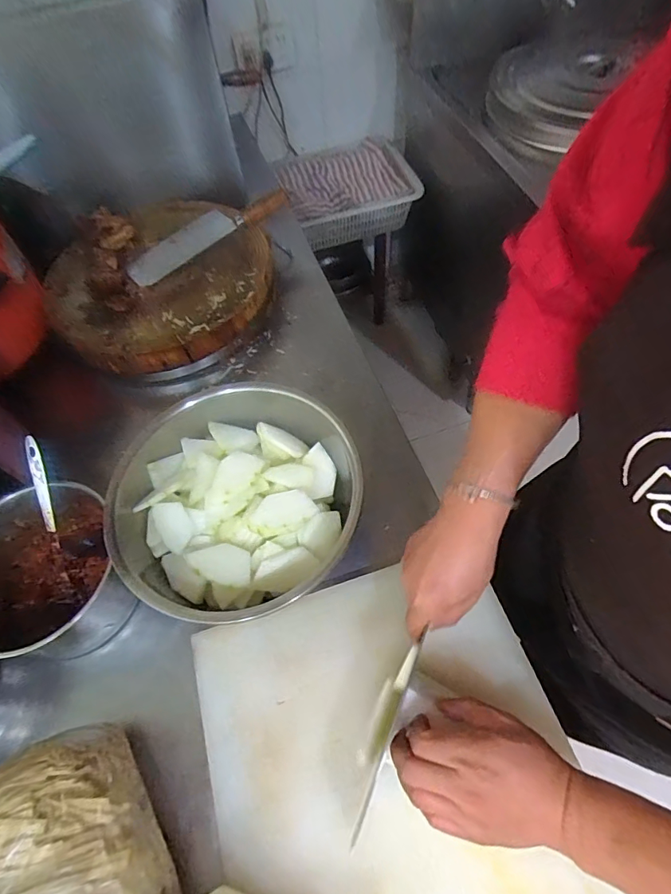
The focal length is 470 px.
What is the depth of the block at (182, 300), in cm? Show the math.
Edges: (43, 285), (274, 285)
True span ≈ 39.0 cm
Apparent span = 274 - 43 = 231 px
Distance = focal length · true span / apparent span = 470 · 39.0 / 231 = 79.4 cm
